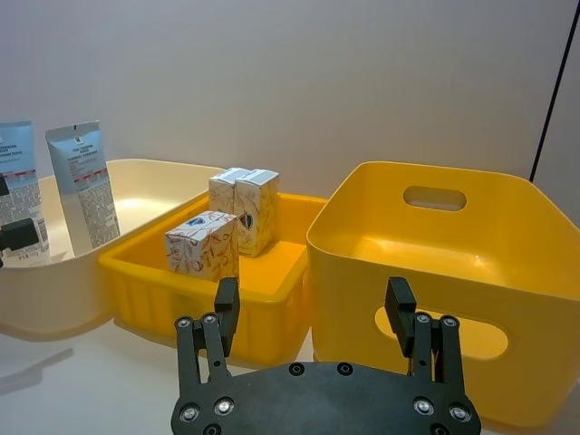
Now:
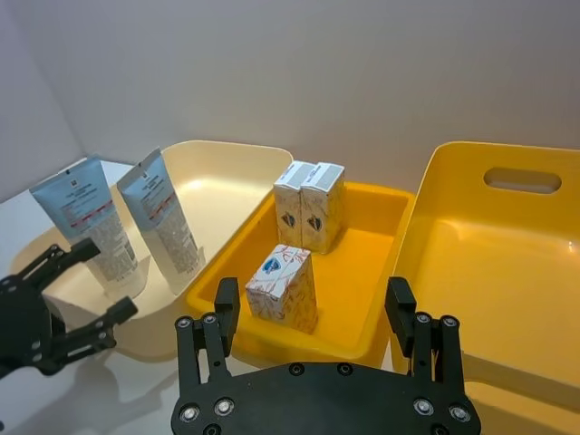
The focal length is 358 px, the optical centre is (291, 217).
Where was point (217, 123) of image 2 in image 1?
[162, 142]
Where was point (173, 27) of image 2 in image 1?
[134, 49]
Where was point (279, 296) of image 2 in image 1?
[199, 240]
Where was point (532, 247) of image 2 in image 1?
[446, 260]
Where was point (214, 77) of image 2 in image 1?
[165, 97]
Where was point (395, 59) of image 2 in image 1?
[327, 86]
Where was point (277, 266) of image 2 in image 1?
[202, 222]
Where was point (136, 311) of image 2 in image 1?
[37, 239]
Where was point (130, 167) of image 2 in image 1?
hidden
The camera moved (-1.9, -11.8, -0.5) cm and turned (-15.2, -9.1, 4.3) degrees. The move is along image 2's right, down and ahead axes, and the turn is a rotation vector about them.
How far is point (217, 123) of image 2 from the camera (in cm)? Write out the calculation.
Same point in image 1: (162, 142)
Lens distortion: small
Without the rotation = (162, 142) rotated by (15.2, 9.1, -4.3) degrees = (206, 49)
Disparity in y = 49 - 123 = -74 px
Pixels from centre = 49 - 217 = -168 px
Depth = (focal length · move down - pixels from centre · move ahead) / disparity = (358 · (-11.8) - (-168) · (-0.5)) / (-74) = (-4224.4 - 84) / (-74) = -4308.4 / (-74) = 58.2 cm
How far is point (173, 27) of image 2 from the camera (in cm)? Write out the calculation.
Same point in image 1: (134, 49)
Lens distortion: small
Without the rotation = (134, 49) rotated by (15.2, 9.1, -4.3) degrees = (161, -58)
Disparity in y = -58 - 27 = -85 px
Pixels from centre = -58 - 217 = -275 px
Depth = (focal length · move down - pixels from centre · move ahead) / disparity = (358 · (-11.8) - (-275) · (-0.5)) / (-85) = (-4224.4 - 137.5) / (-85) = -4361.9 / (-85) = 51.3 cm
